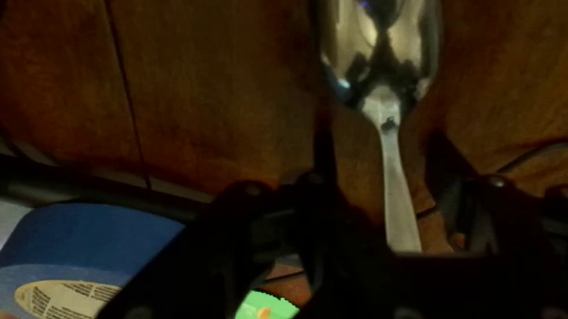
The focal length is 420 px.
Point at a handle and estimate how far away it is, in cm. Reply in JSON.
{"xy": [401, 223], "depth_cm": 17.3}
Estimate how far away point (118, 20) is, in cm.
14.4
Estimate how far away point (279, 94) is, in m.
0.160
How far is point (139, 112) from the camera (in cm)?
17.1
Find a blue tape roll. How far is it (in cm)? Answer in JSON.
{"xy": [85, 243], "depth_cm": 16.0}
